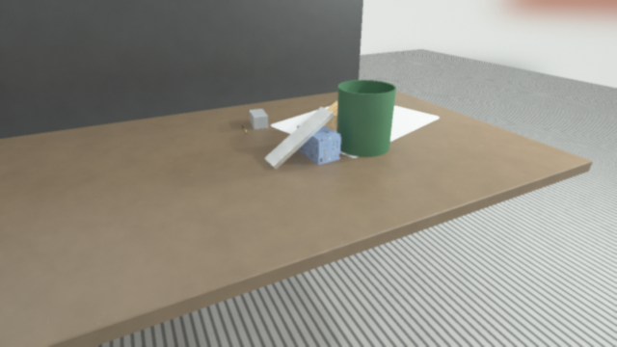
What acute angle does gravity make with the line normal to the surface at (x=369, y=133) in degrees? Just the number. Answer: 90
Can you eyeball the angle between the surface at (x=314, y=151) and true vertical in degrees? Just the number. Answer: 0
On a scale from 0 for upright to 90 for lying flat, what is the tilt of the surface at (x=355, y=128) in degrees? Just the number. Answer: 0
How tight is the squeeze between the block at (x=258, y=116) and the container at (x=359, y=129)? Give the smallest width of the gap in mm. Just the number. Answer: 219
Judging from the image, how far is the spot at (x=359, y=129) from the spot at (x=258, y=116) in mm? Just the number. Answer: 323
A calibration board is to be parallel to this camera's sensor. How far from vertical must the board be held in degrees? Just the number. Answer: 28
